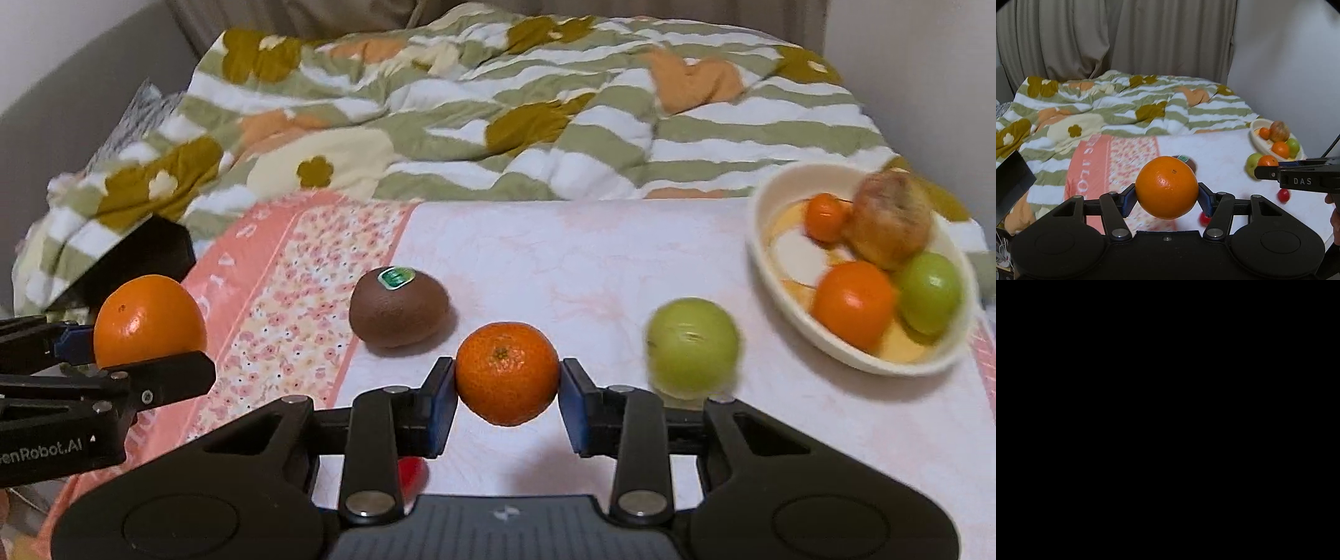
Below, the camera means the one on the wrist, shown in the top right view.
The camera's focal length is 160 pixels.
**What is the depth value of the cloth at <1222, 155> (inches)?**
about 14.5 in

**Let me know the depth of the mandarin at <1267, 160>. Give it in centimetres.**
about 19.7 cm

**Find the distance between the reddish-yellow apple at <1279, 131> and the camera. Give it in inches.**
about 15.3 in

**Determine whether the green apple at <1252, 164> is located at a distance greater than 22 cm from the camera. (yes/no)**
yes

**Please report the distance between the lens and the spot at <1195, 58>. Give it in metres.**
about 1.319 m

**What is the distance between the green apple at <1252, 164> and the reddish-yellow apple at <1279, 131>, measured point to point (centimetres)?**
about 18.8 cm

